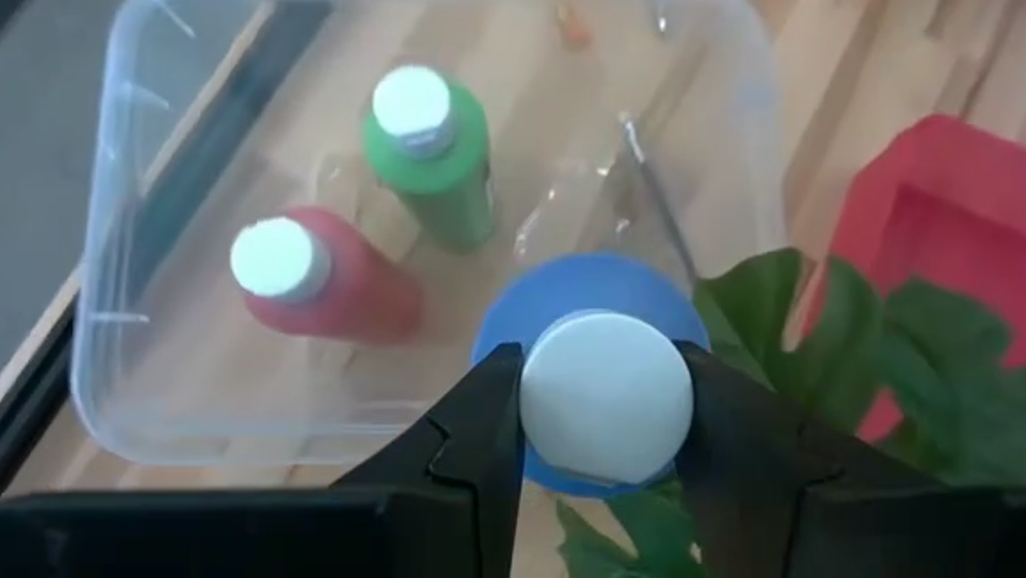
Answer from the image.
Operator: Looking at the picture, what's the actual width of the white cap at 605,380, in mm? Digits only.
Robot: 27
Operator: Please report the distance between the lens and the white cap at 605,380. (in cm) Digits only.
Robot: 8.7
